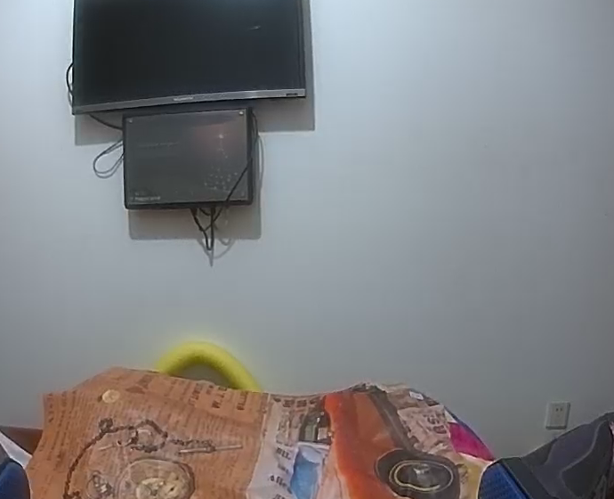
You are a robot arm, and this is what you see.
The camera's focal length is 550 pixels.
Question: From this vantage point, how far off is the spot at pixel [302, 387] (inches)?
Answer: Looks like 68.0 in.

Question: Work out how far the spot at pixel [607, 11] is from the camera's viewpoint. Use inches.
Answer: I'd estimate 63.8 in.

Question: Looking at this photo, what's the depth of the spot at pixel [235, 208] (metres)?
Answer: It's 1.683 m away.

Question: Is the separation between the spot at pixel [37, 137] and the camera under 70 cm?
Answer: nope

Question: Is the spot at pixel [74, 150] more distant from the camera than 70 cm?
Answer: yep

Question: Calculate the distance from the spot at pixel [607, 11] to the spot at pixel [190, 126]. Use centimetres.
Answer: Around 150.3 cm.

